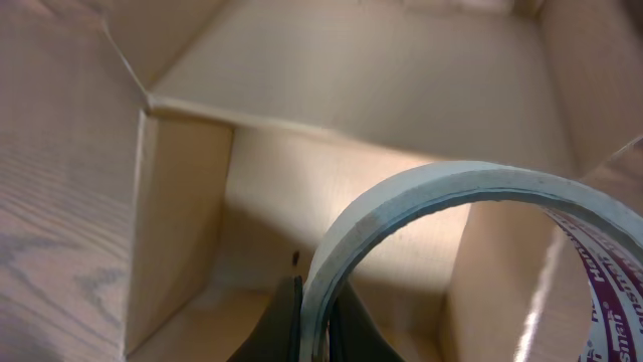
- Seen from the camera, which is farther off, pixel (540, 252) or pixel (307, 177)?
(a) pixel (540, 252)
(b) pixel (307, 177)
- (b) pixel (307, 177)
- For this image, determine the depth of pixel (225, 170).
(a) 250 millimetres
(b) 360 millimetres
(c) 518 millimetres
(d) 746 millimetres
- (a) 250 millimetres
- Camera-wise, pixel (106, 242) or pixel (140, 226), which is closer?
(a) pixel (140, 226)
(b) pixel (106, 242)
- (a) pixel (140, 226)
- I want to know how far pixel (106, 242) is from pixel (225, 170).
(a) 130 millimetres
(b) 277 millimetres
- (a) 130 millimetres
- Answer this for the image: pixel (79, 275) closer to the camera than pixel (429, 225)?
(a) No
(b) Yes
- (a) No
